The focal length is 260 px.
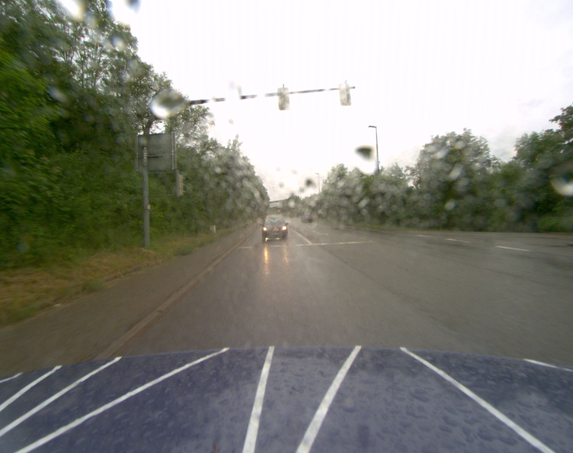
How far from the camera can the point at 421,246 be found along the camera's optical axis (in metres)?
12.2

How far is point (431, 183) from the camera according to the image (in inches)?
1031

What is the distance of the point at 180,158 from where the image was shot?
17.3 metres

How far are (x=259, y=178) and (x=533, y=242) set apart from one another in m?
69.0

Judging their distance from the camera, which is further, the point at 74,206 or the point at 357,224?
the point at 357,224

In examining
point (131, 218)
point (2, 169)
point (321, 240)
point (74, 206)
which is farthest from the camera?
point (321, 240)

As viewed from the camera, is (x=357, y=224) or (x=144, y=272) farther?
(x=357, y=224)

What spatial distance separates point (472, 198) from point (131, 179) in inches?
1108

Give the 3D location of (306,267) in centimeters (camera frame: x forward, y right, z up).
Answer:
(824, 60, -128)

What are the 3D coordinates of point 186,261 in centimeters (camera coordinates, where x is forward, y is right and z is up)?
(948, -380, -132)

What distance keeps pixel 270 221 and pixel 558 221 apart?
22670 mm

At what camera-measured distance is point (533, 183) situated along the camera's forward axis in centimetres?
2732

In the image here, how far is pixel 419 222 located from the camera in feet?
85.1

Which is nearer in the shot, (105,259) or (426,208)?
(105,259)

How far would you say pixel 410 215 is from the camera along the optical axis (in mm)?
24610

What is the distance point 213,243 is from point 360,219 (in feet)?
71.4

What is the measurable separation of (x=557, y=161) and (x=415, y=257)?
2399 centimetres

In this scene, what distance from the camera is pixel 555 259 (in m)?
8.73

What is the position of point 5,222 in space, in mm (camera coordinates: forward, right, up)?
(4915, -5762, 68)

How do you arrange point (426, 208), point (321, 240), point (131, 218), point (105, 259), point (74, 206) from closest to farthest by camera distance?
1. point (74, 206)
2. point (105, 259)
3. point (131, 218)
4. point (321, 240)
5. point (426, 208)

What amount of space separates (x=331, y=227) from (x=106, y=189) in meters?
22.6

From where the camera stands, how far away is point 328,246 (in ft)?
43.1

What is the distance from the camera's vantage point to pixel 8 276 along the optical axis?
475cm
